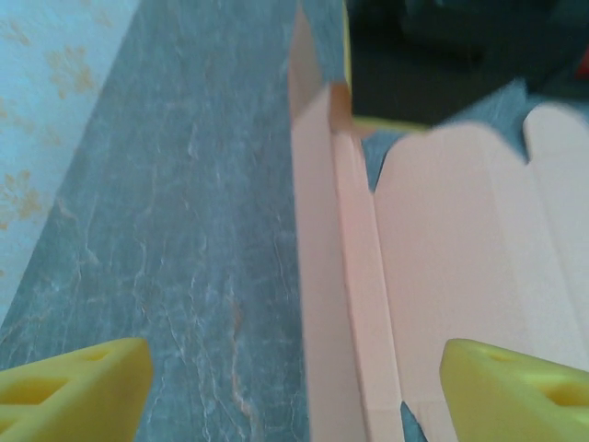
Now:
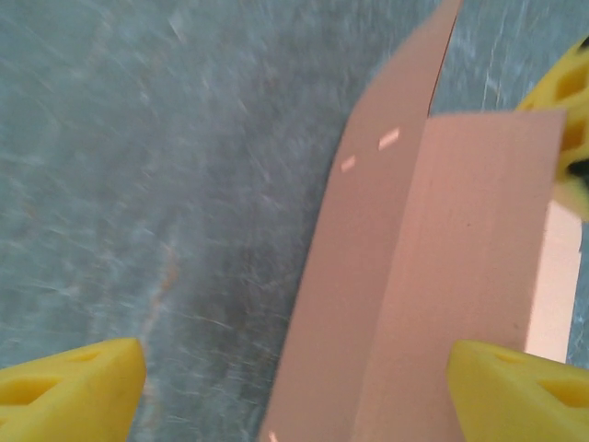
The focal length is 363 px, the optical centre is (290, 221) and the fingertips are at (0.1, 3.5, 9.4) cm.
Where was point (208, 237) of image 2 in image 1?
[253, 278]
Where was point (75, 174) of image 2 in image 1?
[162, 273]
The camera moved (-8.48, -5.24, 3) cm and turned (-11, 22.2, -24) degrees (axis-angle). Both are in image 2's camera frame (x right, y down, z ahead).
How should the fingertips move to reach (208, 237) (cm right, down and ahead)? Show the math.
Same point in image 1: (253, 278)
Lens distortion: small
Corrected for the turn = (253, 278) rotated by (11, -22.2, 24) degrees = (93, 157)
Shift in x = 93 - 208 = -115 px
Pixels from centre = 93 - 290 = -197 px
Depth = (focal length * move right - pixels from centre * move ahead) / shift = (363 * (-8.48) - (-197) * 3) / (-115) = (-3078.24 - (-591)) / (-115) = -2487.24 / (-115) = 21.6 cm
Right of the camera = (x - centre x) * depth / focal length = (208 - 290) * 21.6 / 363 = -4.9 cm
Down from the camera = (y - centre y) * depth / focal length = (237 - 221) * 21.6 / 363 = 1.0 cm
From the fingertips = (right, down, depth) - fingertips = (-4.9, 1.0, 21.6) - (0.1, 3.5, 9.4) = (-5.0, -2.5, 12.2) cm
Would the fingertips close on that exact spot? no
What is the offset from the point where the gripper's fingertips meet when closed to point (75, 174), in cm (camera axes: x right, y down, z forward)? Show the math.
Same point in image 1: (162, 273)
Lens distortion: small
Corrected for the turn = (162, 273) rotated by (11, -22.2, 24) degrees = (-28, 102)
Shift in x = -28 - 75 = -103 px
Pixels from centre = -28 - 290 = -318 px
Depth = (focal length * move right - pixels from centre * move ahead) / shift = (363 * (-8.48) - (-318) * 3) / (-103) = (-3078.24 - (-954)) / (-103) = -2124.24 / (-103) = 20.6 cm
Right of the camera = (x - centre x) * depth / focal length = (75 - 290) * 20.6 / 363 = -12.2 cm
Down from the camera = (y - centre y) * depth / focal length = (174 - 221) * 20.6 / 363 = -2.7 cm
From the fingertips = (right, down, depth) - fingertips = (-12.2, -2.7, 20.6) - (0.1, 3.5, 9.4) = (-12.3, -6.2, 11.2) cm
Would the fingertips close on that exact spot? no
